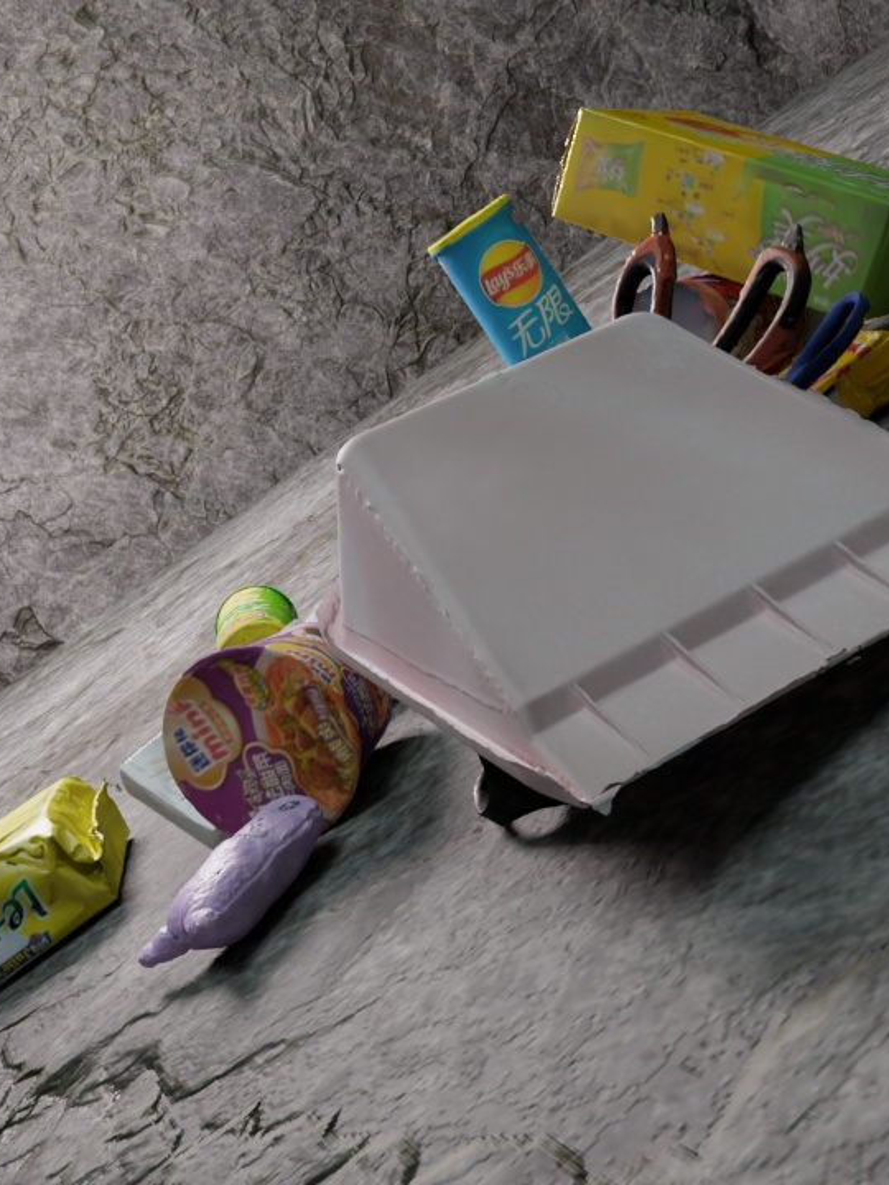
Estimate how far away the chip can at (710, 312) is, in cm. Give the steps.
Edges: (634, 298), (807, 340)
Real size across the line of sight ≈ 11.1 cm
Size in pixels = √((807 - 634)² + (340 - 298)²) = 178 px
Focal length ≈ 1510 px
Distance from the camera = focal length × real size / size in pixels = 1510 × 11.1 / 178 = 94.2 cm
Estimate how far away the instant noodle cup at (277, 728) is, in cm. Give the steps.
Edges: (161, 725), (387, 725)
Real size across the line of sight ≈ 12.3 cm
Size in pixels = 387 - 161 = 226 px
Distance from the camera = focal length × real size / size in pixels = 1510 × 12.3 / 226 = 82.2 cm
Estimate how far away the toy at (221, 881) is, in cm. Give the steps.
Edges: (301, 794), (149, 967)
Real size across the line of sight ≈ 11.1 cm
Size in pixels = √((301 - 149)² + (967 - 794)²) = 230 px
Distance from the camera = focal length × real size / size in pixels = 1510 × 11.1 / 230 = 72.9 cm
